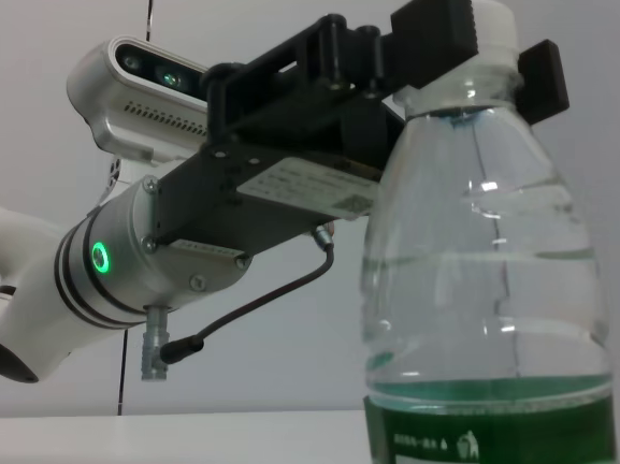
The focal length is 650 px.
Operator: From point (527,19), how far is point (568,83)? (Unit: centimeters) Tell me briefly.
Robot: My estimate is 11.4 cm.
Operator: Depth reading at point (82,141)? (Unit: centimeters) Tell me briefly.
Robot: About 72.2 cm from the camera.
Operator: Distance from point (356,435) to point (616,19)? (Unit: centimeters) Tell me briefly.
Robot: roughly 49.6 cm
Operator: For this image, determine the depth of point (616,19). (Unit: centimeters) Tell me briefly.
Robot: Maybe 60.6 cm.
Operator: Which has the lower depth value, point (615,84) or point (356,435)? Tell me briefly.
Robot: Closer: point (615,84)
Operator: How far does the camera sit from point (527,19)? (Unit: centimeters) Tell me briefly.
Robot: 73.3 cm or so.
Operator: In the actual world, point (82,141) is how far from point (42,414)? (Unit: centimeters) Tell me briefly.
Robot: About 30.3 cm.
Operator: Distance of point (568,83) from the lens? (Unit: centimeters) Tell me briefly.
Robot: That's 66.2 cm.
